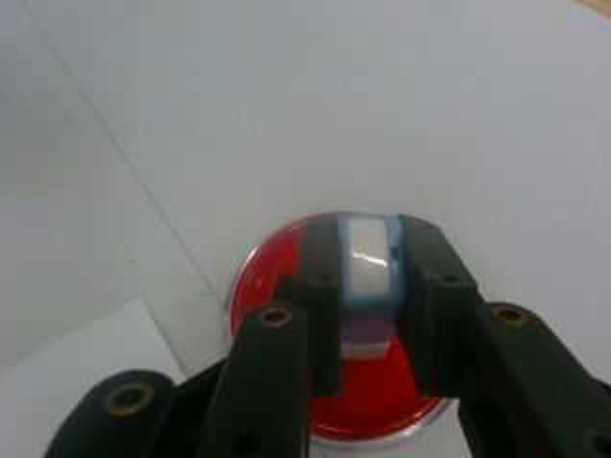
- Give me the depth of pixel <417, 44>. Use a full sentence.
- From where the picture was taken, pixel <417, 44> is about 23.5 cm away.
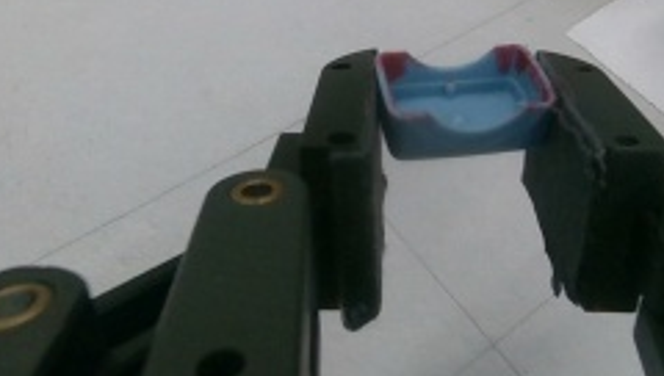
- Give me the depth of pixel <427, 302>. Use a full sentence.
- From where the picture was taken, pixel <427, 302> is about 15.7 cm away.
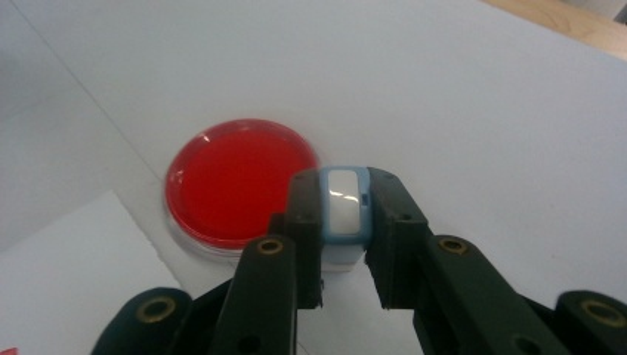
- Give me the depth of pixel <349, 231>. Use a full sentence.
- From where the picture was taken, pixel <349, 231> is about 8.7 cm away.
